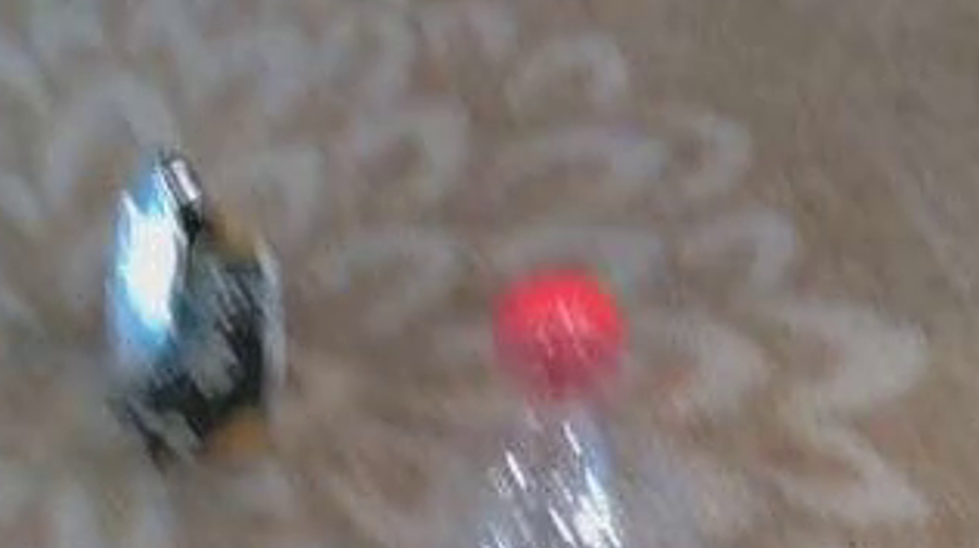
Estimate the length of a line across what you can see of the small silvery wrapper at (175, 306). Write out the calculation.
True size ≈ 4.2 cm
Edge pixels: (105, 311), (281, 299)
Size in the image = √((281 - 105)² + (311 - 299)²) = 176 px
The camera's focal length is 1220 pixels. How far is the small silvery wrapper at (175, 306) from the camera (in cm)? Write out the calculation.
Depth = focal length · true size / size in the image = 1220 · 4.2 / 176 = 29.1 cm
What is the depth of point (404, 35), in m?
0.428
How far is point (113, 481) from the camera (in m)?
0.303
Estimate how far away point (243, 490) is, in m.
0.306
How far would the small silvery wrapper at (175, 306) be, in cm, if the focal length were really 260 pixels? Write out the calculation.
Depth = focal length · true size / size in the image = 260 · 4.2 / 176 = 6.2 cm
